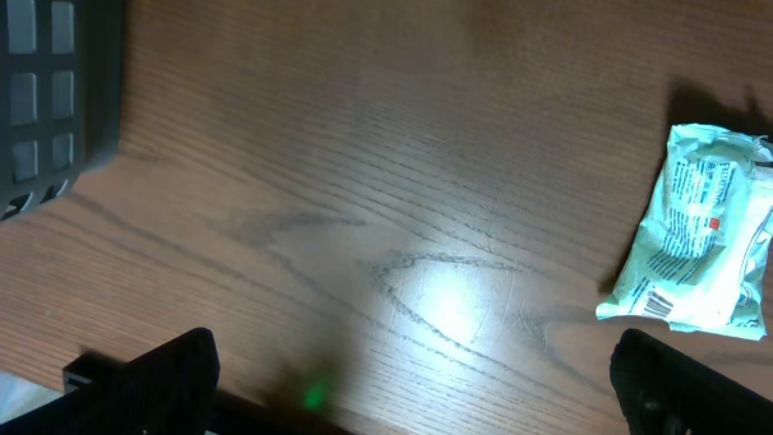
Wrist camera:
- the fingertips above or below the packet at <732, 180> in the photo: Below.
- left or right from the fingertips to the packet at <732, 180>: Right.
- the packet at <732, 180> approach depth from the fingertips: 11 centimeters.
